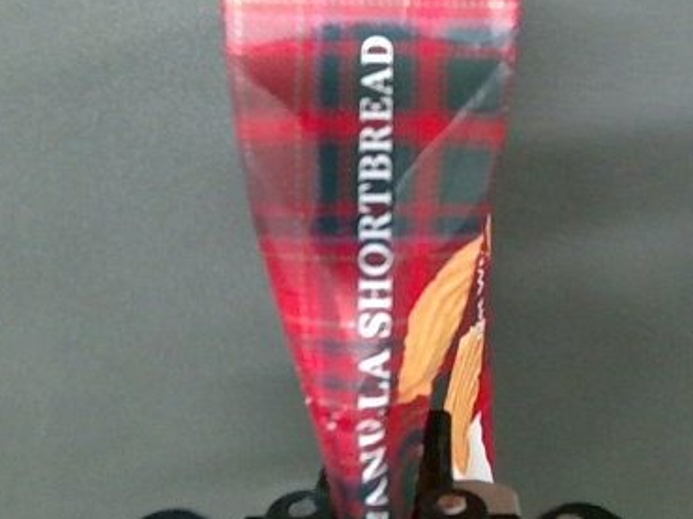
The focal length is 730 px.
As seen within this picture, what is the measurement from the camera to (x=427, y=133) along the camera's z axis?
88 millimetres

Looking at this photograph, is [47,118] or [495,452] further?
[495,452]

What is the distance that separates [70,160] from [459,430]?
0.465 feet

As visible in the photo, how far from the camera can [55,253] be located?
235 millimetres

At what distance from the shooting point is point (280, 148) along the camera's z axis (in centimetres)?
9.0

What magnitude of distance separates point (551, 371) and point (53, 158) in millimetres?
168

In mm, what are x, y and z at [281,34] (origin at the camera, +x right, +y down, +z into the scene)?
(-8, -27, 86)

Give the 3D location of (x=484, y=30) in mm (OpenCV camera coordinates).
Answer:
(17, -28, 85)

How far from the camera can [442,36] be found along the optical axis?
3.36 inches

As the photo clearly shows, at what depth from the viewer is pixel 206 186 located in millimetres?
225

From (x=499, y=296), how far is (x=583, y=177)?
46 millimetres

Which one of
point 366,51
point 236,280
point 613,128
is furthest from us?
point 236,280

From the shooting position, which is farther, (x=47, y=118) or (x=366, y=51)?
(x=47, y=118)

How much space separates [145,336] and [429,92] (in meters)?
0.176

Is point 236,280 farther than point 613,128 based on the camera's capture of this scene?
Yes

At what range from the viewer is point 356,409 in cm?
9.8

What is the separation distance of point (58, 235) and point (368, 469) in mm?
163

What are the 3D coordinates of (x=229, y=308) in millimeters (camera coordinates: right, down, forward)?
(-36, 15, 237)

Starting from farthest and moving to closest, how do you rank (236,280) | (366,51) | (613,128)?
(236,280) → (613,128) → (366,51)

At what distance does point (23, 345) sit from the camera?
244 millimetres

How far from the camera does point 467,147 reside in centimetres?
9.0

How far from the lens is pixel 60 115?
0.222 m

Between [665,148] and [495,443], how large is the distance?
112 mm
